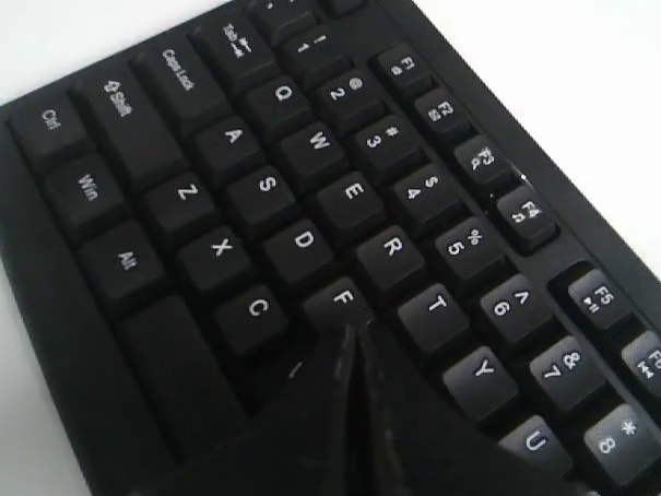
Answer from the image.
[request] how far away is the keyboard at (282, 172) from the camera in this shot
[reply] 15.0 cm.
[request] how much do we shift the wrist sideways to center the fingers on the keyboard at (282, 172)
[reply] Left by 2.0 cm.
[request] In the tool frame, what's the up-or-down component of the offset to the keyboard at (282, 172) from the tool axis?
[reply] Up by 3.9 cm.
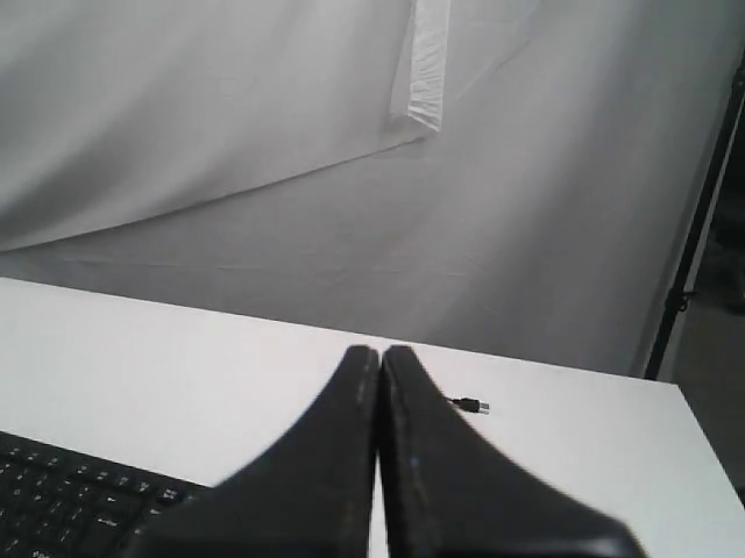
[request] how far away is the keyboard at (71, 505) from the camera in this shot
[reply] 44.6 cm.
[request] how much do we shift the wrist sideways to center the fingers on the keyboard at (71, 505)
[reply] Left by 23.0 cm.
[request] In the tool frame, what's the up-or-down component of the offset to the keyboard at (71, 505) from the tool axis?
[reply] Down by 26.1 cm.
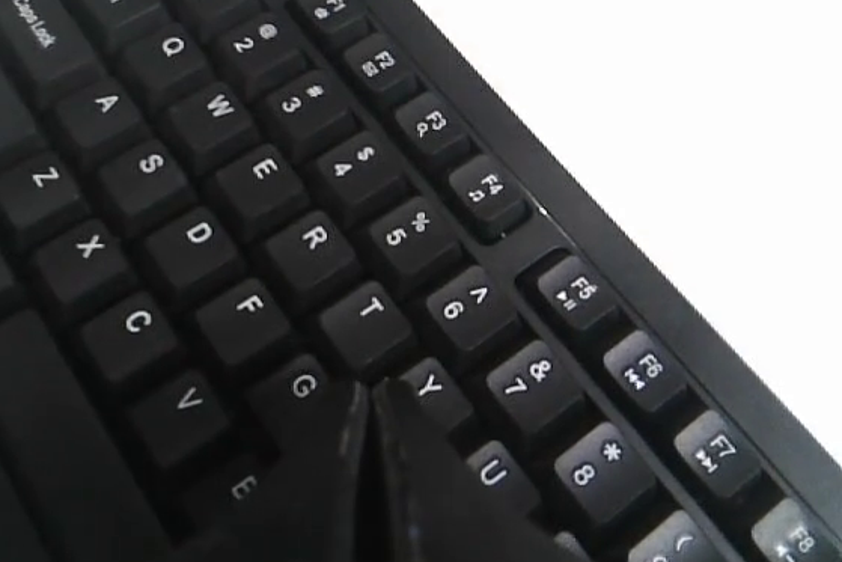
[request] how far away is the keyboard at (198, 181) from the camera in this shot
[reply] 15.6 cm.
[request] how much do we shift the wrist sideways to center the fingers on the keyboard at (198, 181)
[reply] Left by 3.5 cm.
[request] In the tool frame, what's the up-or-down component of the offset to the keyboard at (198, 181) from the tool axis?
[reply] Up by 3.6 cm.
